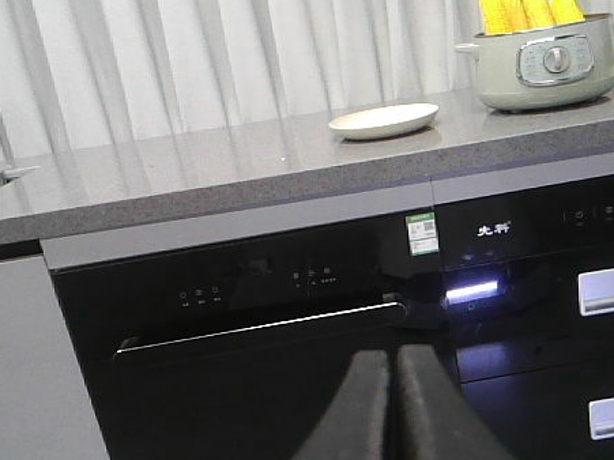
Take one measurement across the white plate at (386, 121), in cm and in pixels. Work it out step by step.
True span: about 17.8 cm
Edge pixels: (335, 130), (436, 113)
Apparent span = sqrt((436 - 335)^2 + (130 - 113)^2) = 102 px
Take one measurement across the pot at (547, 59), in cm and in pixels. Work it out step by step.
True span: about 12.3 cm
Edge pixels: (542, 28), (556, 105)
Apparent span = sqrt((556 - 542)^2 + (105 - 28)^2) = 78 px
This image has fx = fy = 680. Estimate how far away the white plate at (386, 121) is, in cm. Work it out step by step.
Depth = focal length * true span / apparent span = 680 * 17.8 / 102 = 118.7 cm
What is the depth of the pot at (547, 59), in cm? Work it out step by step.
Depth = focal length * true span / apparent span = 680 * 12.3 / 78 = 107.2 cm
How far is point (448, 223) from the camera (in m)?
1.045
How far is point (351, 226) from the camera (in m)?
1.027
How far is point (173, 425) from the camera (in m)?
1.102
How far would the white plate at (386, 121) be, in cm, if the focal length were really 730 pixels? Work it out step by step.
Depth = focal length * true span / apparent span = 730 * 17.8 / 102 = 127.4 cm
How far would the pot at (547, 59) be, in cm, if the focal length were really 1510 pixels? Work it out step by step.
Depth = focal length * true span / apparent span = 1510 * 12.3 / 78 = 238.1 cm
